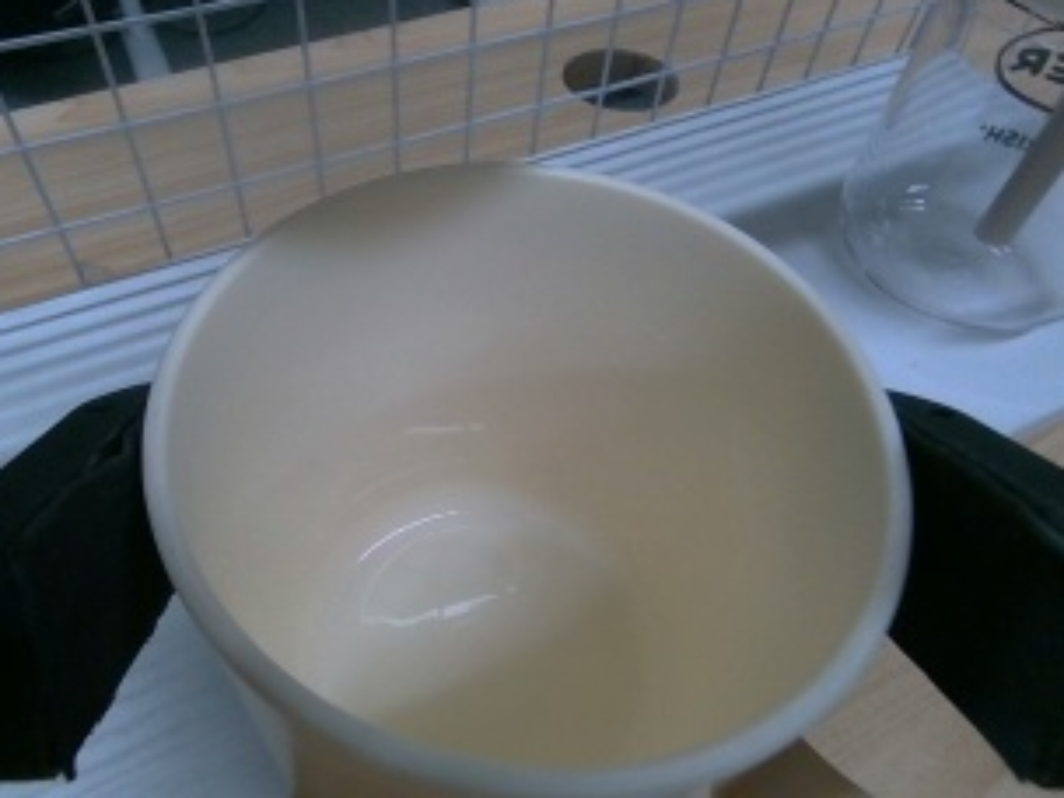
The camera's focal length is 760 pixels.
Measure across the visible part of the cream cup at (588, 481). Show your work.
Actual size ~ 7.7 cm
Edge pixels: (145, 481), (908, 481)
Size in pixels = 908 - 145 = 763 px
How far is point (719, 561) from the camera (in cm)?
10.1
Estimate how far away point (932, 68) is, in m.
0.177
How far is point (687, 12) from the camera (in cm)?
36.0
